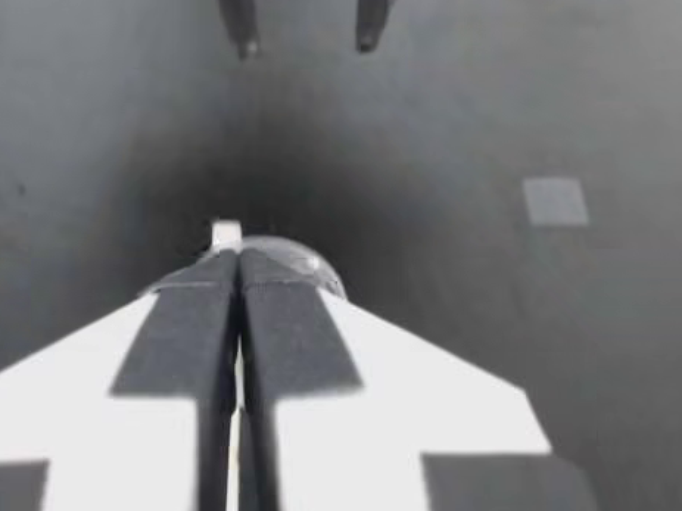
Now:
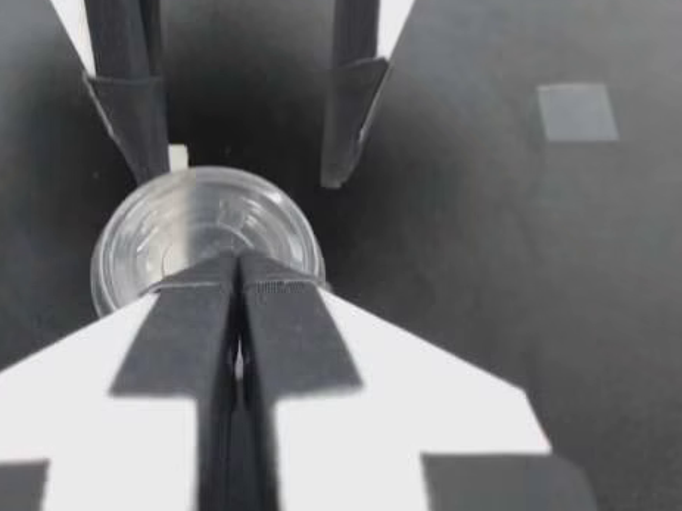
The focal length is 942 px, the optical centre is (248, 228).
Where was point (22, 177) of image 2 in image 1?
[109, 248]
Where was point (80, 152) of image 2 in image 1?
[155, 229]
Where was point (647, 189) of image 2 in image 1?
[612, 262]
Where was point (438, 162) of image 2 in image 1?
[442, 240]
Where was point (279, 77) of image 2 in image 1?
[314, 171]
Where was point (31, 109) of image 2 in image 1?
[116, 195]
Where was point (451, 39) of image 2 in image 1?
[453, 142]
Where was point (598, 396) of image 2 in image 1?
[572, 426]
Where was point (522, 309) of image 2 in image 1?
[510, 356]
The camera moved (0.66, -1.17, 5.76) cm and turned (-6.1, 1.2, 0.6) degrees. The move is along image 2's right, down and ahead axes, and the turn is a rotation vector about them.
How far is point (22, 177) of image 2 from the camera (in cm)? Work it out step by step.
Same point in image 1: (109, 248)
Lens distortion: small
Corrected for the turn = (109, 248) rotated by (6.1, -1.2, -0.6) degrees = (88, 149)
Disparity in x = 88 - 22 = 66 px
Pixels from centre = 88 - 248 = -160 px
Depth = (focal length * move right - pixels from centre * move ahead) / disparity = (942 * 0.66 - (-160) * 5.76) / 66 = (621.72 - (-921.6)) / 66 = 1543.32 / 66 = 23.4 cm
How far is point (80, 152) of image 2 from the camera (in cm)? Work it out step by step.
Same point in image 1: (155, 229)
Lens distortion: small
Corrected for the turn = (155, 229) rotated by (6.1, -1.2, -0.6) degrees = (134, 129)
Disparity in x = 134 - 80 = 54 px
Pixels from centre = 134 - 248 = -114 px
Depth = (focal length * move right - pixels from centre * move ahead) / disparity = (942 * 0.66 - (-114) * 5.76) / 54 = (621.72 - (-656.64)) / 54 = 1278.36 / 54 = 23.7 cm
